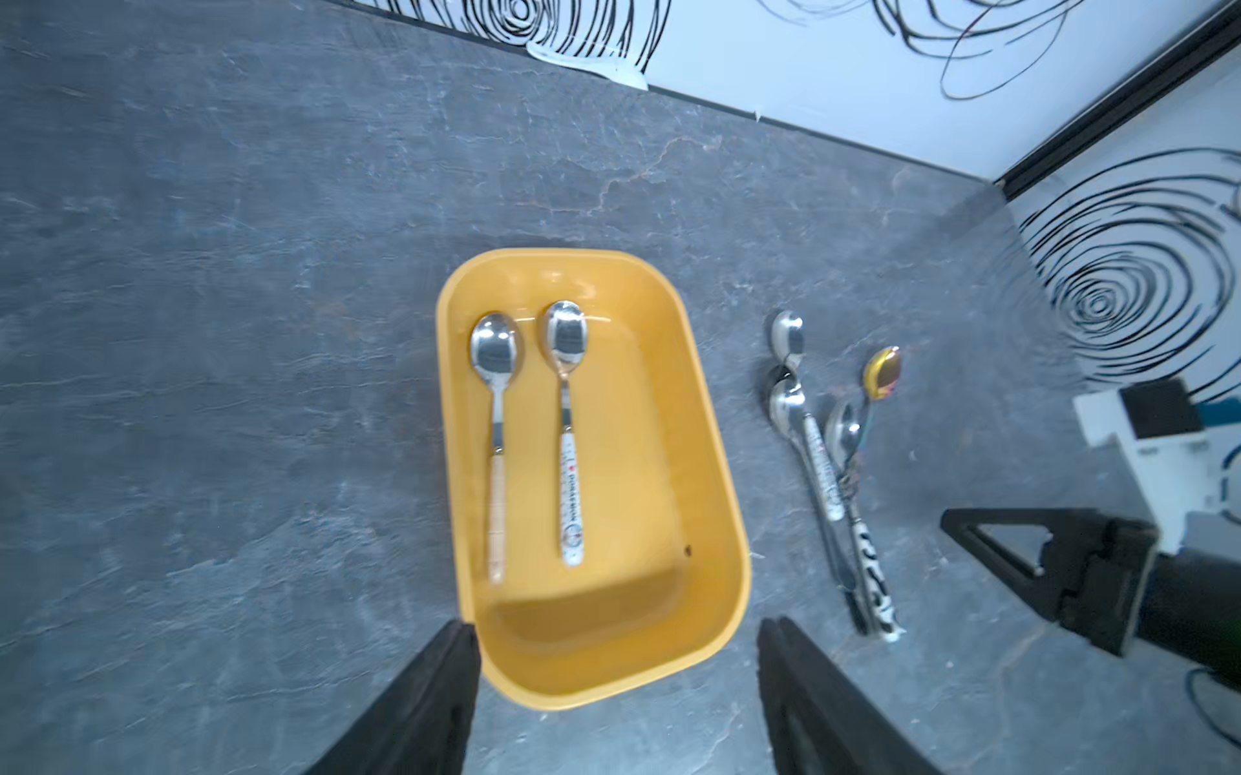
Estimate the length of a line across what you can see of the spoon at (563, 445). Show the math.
Actual size ≈ 17.1 cm
Edges: (563, 300), (563, 561)
Size in the image = 561 − 300 = 261 px
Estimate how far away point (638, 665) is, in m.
0.230
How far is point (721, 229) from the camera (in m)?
0.444
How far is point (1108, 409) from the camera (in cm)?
26.8
